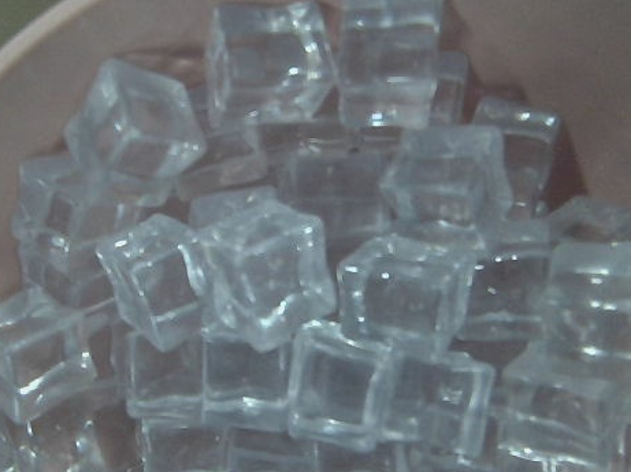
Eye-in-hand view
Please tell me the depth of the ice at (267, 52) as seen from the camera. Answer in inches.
5.2 in
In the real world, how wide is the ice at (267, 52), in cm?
2.6 cm
